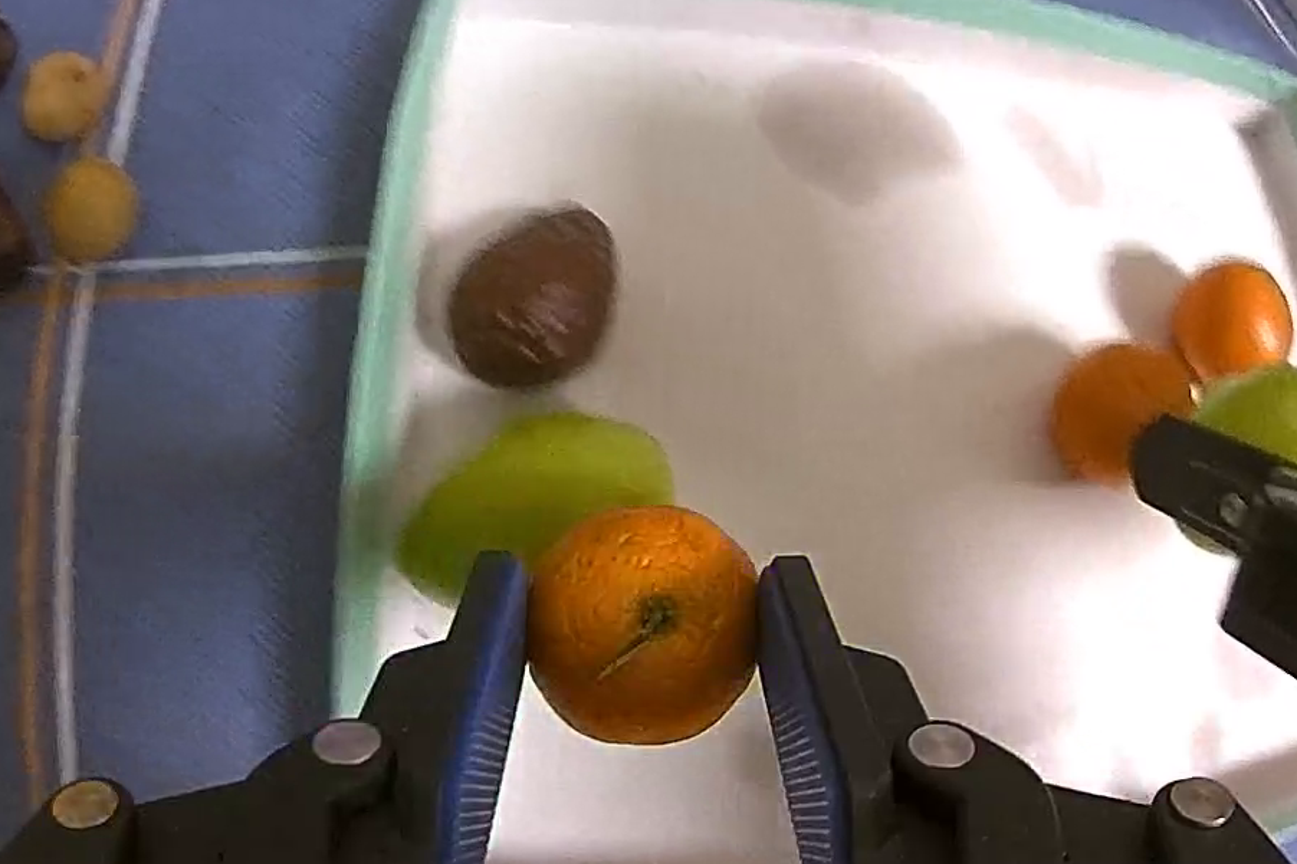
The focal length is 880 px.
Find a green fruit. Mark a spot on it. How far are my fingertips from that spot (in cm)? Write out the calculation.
Where the fingertips would meet: at (627, 571), depth ≈ 13.1 cm
Green fruit: at (557, 470), depth ≈ 16.4 cm
Forward = object depth - fingertip depth = 16.4 - 13.1 = 3.3 cm
Right of the fingertips ≈ -1.3 cm
Down from the fingertips ≈ -1.0 cm
Distance = √(forward² + right² + down²) = √(3.3² + (-1.3)² + (-1.0)²) = 3.7 cm
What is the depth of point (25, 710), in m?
0.16
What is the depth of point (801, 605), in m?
0.10
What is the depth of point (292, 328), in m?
0.20
